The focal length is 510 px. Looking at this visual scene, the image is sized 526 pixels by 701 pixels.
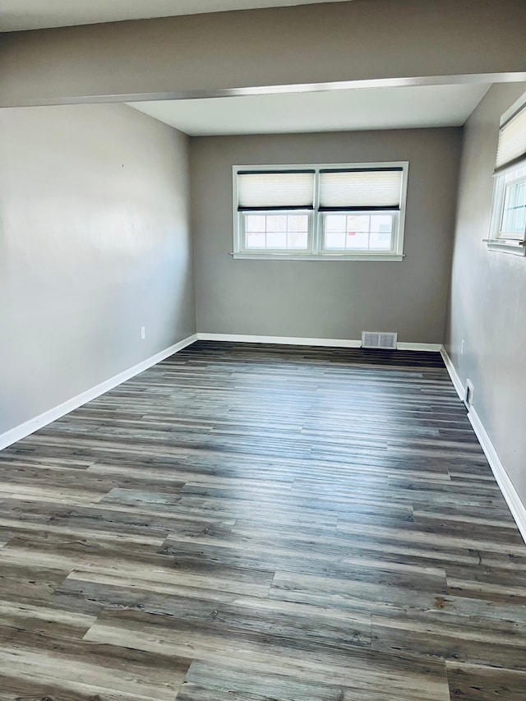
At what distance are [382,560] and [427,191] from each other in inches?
192

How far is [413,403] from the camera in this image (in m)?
4.37

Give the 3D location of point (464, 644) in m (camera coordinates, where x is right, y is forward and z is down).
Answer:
(0.72, 1.82, 1.05)

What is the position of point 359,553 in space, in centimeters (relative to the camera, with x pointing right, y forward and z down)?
(45, 235, 94)

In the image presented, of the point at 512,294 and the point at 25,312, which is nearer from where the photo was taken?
the point at 512,294

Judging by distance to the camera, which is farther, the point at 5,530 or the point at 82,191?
the point at 82,191

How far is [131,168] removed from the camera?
196 inches

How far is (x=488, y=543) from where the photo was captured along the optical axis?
2414 mm

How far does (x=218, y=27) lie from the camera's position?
2.64 meters

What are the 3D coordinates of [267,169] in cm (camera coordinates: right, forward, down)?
(6, 631, -224)

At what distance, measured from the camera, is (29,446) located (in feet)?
11.4

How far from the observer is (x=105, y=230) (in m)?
4.60

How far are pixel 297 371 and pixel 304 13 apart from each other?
3460mm

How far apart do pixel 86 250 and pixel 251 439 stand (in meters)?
2.17

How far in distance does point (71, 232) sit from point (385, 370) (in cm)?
336

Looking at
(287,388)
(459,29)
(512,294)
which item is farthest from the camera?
(287,388)

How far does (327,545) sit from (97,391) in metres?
2.86

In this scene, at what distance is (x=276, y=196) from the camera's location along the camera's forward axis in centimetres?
641

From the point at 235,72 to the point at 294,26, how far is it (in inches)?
14.3

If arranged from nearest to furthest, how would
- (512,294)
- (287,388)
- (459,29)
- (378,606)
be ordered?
(378,606) < (459,29) < (512,294) < (287,388)

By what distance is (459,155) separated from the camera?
5832 mm

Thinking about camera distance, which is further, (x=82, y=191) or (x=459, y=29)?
(x=82, y=191)

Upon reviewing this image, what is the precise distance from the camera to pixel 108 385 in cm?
475
